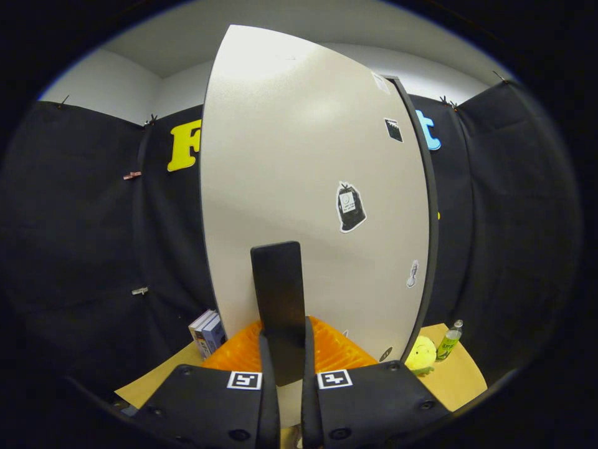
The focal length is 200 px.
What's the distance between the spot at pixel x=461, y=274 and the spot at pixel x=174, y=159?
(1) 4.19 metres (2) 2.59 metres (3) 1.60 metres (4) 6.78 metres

3

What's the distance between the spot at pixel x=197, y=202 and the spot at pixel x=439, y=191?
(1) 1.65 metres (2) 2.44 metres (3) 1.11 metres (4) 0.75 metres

3

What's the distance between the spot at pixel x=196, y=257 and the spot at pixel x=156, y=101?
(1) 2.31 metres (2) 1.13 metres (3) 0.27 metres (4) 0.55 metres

2

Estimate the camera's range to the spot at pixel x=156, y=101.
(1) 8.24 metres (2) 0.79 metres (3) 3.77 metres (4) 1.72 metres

2

